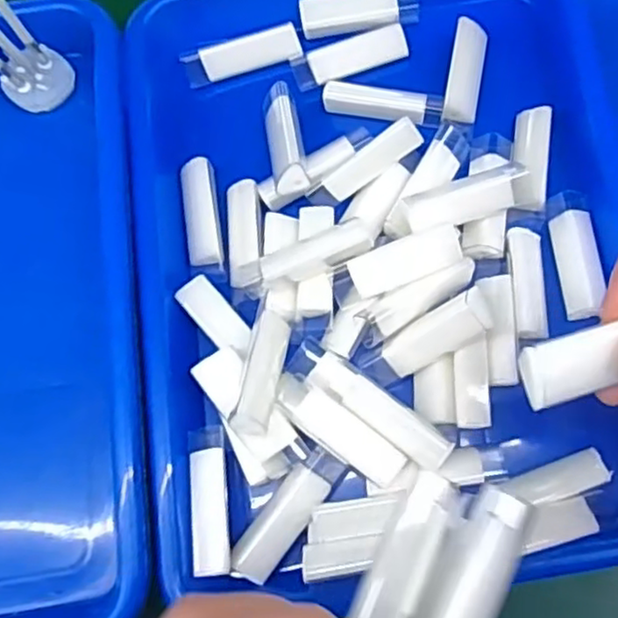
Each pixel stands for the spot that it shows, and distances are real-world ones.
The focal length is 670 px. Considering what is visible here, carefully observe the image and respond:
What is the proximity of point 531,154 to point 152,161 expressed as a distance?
0.658 ft

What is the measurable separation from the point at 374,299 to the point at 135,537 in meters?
0.152

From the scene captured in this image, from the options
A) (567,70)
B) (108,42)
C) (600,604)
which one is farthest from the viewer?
(108,42)

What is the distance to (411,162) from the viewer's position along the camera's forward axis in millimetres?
350

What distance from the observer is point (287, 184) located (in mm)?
341

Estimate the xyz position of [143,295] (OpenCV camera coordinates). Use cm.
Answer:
(-7.8, -0.7, 34.5)

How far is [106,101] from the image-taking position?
37.3 cm

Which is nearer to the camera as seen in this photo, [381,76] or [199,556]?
[199,556]

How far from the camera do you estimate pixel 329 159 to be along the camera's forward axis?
0.356 metres

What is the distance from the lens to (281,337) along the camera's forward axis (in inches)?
12.86

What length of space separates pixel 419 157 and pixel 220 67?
0.419ft

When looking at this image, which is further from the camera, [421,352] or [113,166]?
[113,166]

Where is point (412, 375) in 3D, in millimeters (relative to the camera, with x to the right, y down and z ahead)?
(53, 33, 330)

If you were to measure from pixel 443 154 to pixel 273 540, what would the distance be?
212 mm

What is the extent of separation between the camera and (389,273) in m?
0.326

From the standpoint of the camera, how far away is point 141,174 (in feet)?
1.193

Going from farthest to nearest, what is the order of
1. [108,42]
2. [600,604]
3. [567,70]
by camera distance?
1. [108,42]
2. [567,70]
3. [600,604]

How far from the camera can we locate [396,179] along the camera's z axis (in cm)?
35.0

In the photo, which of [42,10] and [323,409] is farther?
[42,10]

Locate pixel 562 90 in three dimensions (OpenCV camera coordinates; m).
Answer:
(0.139, -0.120, 0.351)

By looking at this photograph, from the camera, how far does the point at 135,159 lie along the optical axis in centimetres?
36.5

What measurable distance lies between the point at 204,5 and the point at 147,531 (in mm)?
277

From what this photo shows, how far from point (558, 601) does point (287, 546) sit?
0.134m
